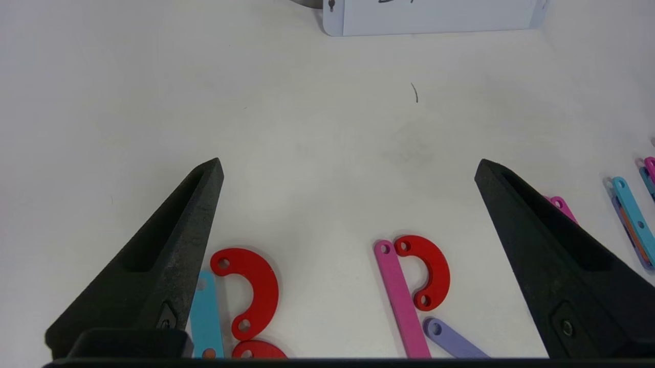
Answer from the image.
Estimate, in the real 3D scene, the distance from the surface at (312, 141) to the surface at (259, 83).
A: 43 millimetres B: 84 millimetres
B
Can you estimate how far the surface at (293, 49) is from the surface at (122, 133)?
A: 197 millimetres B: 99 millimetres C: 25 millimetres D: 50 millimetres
A
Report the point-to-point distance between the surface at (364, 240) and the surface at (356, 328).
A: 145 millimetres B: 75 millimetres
B
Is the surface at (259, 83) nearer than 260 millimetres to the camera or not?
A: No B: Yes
A
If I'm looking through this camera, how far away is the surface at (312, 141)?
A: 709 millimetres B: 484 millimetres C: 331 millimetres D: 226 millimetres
C
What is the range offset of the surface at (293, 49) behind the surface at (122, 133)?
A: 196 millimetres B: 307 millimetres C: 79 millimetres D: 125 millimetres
C
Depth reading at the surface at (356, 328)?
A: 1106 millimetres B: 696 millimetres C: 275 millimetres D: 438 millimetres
C
